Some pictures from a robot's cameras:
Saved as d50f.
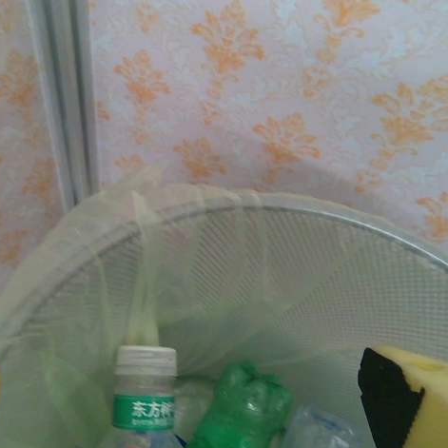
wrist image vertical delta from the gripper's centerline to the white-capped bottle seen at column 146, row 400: 117 mm down.
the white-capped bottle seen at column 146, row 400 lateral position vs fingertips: 17 mm to the left.
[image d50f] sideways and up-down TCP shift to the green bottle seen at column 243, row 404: 56 mm to the right; 185 mm down.
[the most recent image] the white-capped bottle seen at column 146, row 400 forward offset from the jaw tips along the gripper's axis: 87 mm.
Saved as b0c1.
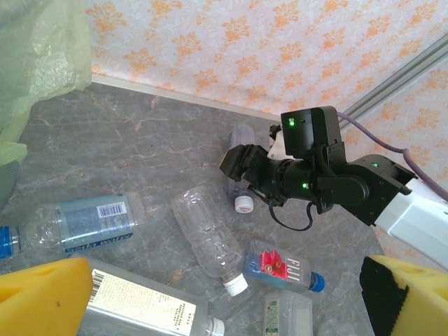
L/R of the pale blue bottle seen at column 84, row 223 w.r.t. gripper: Left.
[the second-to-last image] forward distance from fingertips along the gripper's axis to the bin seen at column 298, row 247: 114 mm.
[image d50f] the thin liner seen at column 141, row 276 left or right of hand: Left.
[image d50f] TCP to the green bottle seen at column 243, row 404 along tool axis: 139 mm.
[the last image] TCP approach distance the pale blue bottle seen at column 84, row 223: 179 mm.
